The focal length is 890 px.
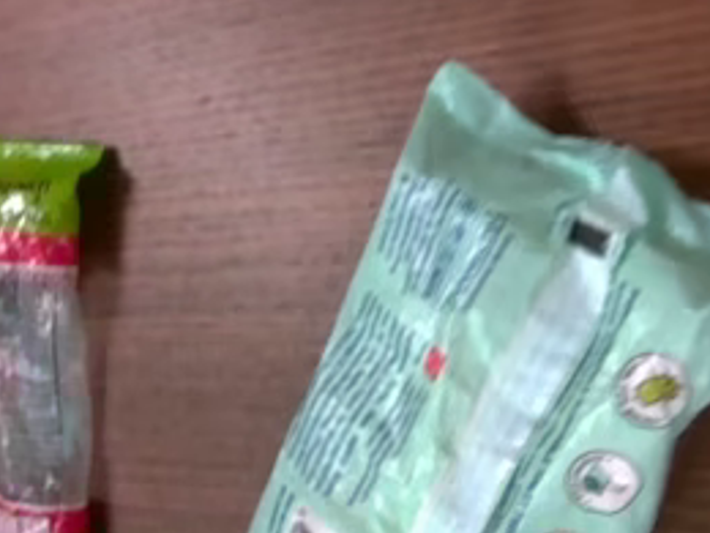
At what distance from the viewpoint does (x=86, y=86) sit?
0.239 metres

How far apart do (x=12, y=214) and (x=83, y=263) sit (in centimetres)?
2.2

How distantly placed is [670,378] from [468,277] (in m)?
0.040

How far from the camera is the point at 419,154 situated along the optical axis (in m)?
0.167

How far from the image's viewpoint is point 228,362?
22.3 cm

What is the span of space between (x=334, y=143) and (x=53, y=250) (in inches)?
3.10

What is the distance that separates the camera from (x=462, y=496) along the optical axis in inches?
6.35

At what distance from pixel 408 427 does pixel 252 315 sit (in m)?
0.063

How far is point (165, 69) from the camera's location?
8.89 inches

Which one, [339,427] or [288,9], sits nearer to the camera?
[339,427]

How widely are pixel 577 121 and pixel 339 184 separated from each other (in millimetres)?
57

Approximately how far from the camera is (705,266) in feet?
0.482

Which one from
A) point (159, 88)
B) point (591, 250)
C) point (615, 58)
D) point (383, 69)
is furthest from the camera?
point (159, 88)

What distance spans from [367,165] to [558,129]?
1.75 inches

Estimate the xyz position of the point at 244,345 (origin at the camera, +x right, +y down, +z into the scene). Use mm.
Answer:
(-26, 19, 220)

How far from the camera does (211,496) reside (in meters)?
0.229

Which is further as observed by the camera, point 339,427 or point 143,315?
point 143,315

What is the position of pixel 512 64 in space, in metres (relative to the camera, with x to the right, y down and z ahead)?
(0.033, -0.042, 0.183)

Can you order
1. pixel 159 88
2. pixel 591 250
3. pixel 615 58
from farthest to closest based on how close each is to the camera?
1. pixel 159 88
2. pixel 615 58
3. pixel 591 250

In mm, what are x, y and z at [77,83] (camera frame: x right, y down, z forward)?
(-71, -48, 240)

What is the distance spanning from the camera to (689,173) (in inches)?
6.57

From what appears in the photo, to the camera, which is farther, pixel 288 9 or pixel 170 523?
pixel 170 523

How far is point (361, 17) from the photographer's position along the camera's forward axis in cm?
19.9
